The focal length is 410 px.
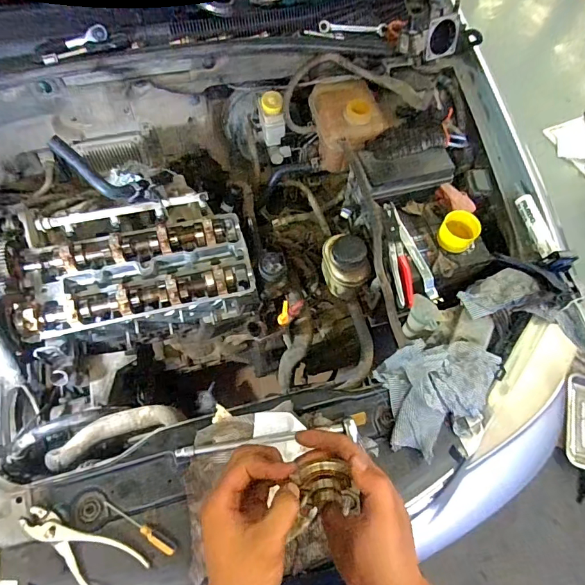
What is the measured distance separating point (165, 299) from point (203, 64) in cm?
52.3

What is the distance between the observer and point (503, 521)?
1.32m

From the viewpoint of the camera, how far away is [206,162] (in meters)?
1.16

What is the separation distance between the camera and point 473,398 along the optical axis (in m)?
0.71

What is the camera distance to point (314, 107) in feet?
3.04

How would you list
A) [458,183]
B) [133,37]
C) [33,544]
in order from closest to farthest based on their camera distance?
[33,544]
[133,37]
[458,183]

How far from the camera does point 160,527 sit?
0.62 m

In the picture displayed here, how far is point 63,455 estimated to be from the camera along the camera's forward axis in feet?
2.40

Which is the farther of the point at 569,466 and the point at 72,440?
the point at 569,466

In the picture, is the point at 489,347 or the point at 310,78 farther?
the point at 310,78

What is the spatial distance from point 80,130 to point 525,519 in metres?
1.74

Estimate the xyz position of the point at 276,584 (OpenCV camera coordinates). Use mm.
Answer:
(-13, 234, 328)

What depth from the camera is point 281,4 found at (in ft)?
2.88

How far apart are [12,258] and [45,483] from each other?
424 millimetres

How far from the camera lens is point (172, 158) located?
1.12 meters

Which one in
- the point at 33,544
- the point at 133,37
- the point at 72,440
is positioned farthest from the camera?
the point at 133,37

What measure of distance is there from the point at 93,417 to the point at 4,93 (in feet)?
2.13

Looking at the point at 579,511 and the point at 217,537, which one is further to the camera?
the point at 579,511

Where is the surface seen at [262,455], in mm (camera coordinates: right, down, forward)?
(-29, 158, 397)

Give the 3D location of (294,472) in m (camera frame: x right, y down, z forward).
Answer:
(0.001, 0.165, 0.375)

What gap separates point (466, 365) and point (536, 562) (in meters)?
1.06

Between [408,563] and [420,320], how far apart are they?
48.5cm

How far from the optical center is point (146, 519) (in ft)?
2.04
